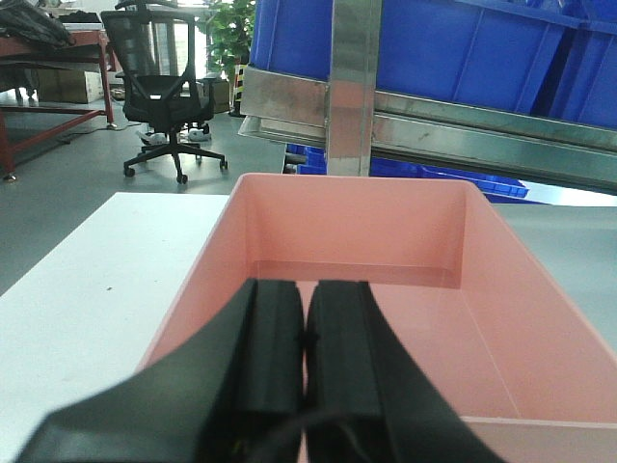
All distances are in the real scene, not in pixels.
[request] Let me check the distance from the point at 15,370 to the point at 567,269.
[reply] From the point at 15,370 to the point at 567,269 it is 21.8 inches.
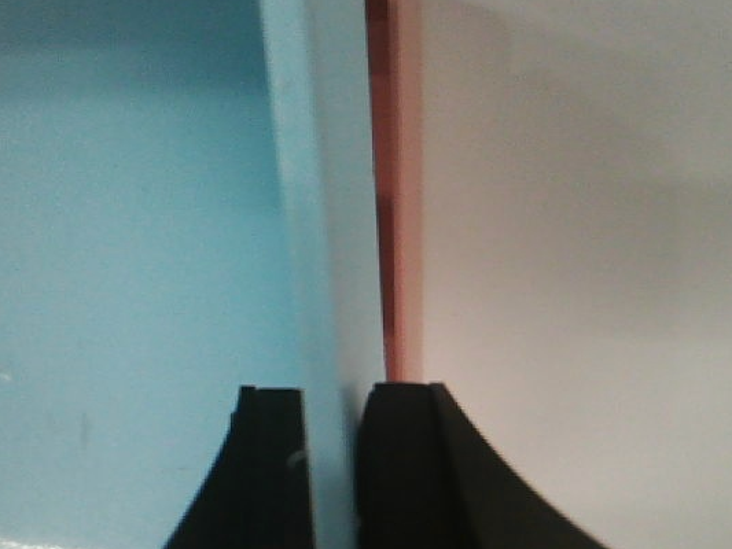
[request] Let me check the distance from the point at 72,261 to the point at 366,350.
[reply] From the point at 72,261 to the point at 366,350 it is 5.1 inches.
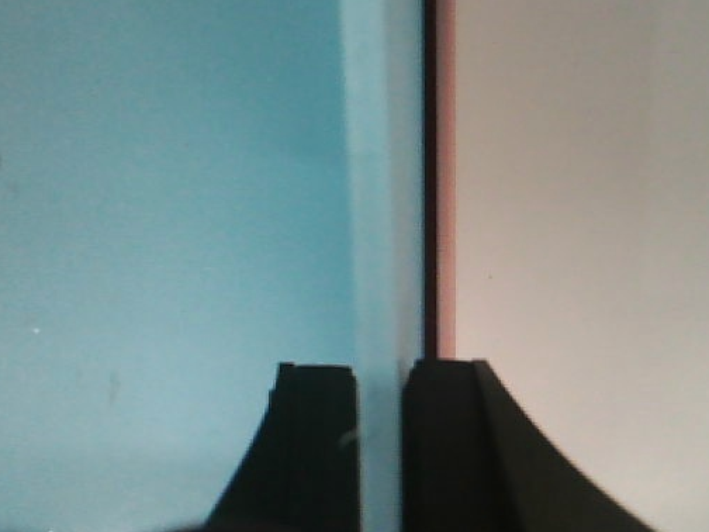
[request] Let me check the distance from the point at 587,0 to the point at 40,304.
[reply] From the point at 587,0 to the point at 40,304 it is 7.7 inches.
